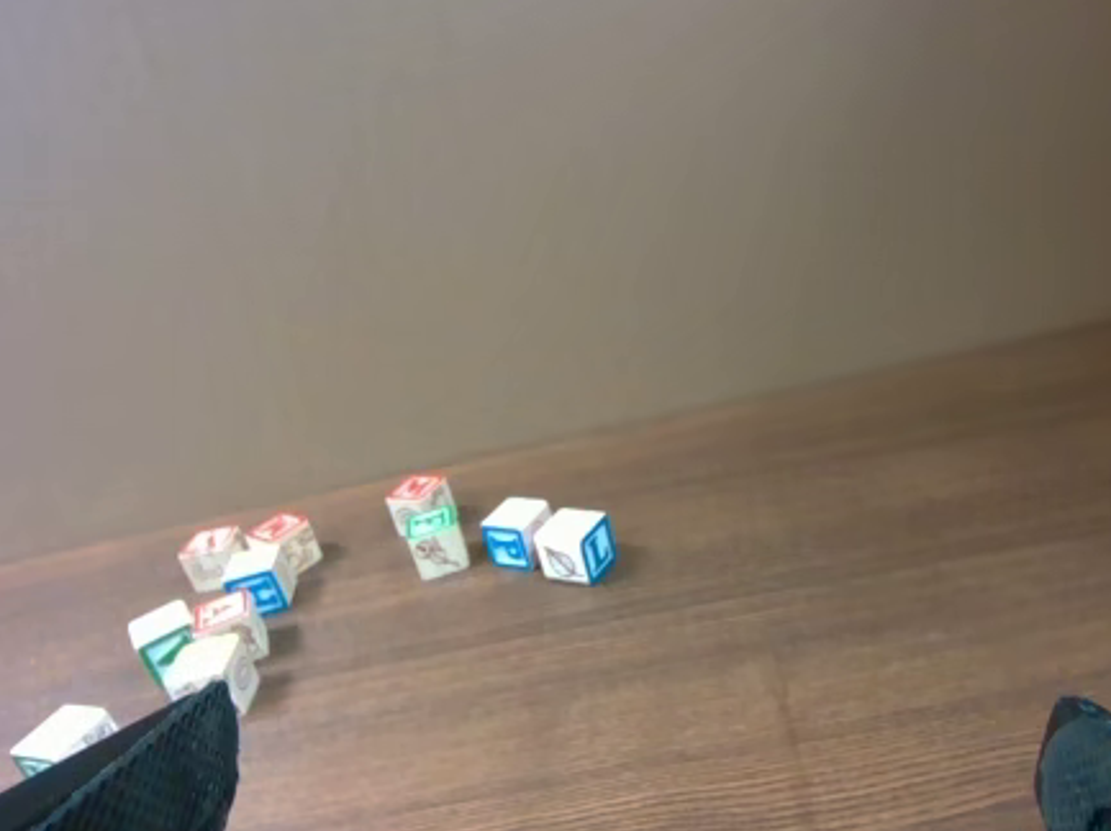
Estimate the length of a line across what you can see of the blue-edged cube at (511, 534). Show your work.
True size: about 4.2 cm
Endpoints: (502, 566), (523, 497)
Size in the image = sqrt((523 - 502)^2 + (566 - 497)^2) = 72 px
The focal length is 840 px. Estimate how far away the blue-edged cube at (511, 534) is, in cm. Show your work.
Distance from the camera = focal length * true size / size in the image = 840 * 4.2 / 72 = 49.0 cm
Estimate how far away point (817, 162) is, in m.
0.571
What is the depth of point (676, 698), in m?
0.365
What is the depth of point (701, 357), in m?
0.624
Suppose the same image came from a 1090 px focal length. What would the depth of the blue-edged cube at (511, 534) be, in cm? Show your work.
Distance from the camera = focal length * true size / size in the image = 1090 * 4.2 / 72 = 63.6 cm
